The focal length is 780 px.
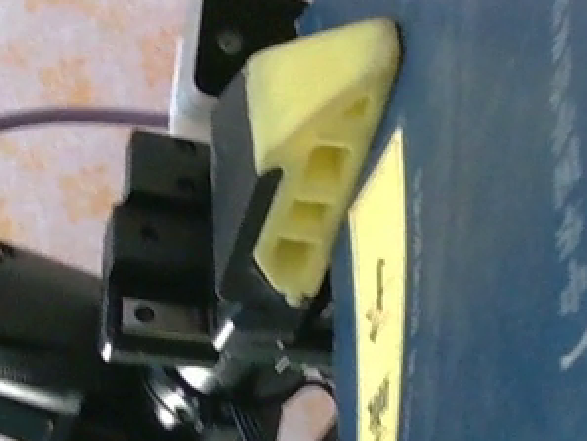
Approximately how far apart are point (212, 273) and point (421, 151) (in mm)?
98

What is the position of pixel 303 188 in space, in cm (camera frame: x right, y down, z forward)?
(0.2, -0.7, 17.8)

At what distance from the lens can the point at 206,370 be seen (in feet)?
0.78

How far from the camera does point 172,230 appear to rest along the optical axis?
0.732 ft

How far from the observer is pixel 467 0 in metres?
0.13

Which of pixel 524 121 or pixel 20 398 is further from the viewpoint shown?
pixel 20 398

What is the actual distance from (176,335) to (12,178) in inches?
20.61

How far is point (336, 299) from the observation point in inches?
7.07

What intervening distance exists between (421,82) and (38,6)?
613 millimetres

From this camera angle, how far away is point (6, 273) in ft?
0.89

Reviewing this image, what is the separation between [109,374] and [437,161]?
0.600 feet

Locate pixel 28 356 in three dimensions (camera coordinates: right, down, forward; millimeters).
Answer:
(-92, 47, 261)

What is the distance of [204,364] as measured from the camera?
8.49 inches

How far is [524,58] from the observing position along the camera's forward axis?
0.324 feet

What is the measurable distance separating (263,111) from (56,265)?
0.459 feet

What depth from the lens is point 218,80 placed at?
10.03 inches

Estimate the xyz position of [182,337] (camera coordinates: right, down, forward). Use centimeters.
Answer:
(-3.1, 3.3, 21.2)

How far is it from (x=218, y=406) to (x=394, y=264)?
131 millimetres

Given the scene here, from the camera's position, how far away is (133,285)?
0.22 m
